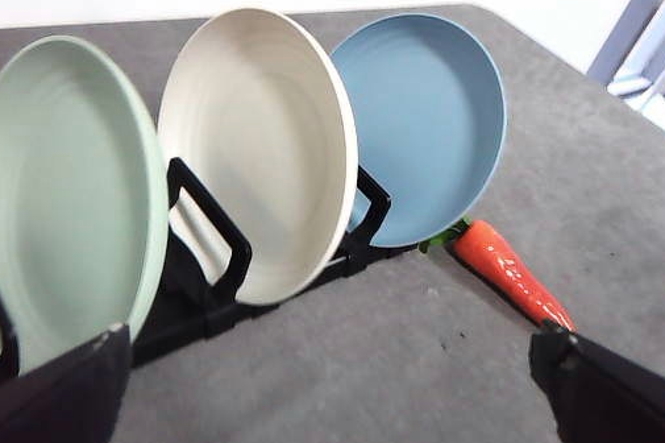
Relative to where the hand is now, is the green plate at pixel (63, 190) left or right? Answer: Left
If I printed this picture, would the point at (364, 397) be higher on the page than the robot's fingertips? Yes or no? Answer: No
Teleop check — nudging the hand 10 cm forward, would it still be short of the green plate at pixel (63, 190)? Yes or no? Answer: Yes
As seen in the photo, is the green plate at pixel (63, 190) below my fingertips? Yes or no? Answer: No
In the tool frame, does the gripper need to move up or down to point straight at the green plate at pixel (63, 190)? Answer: Down
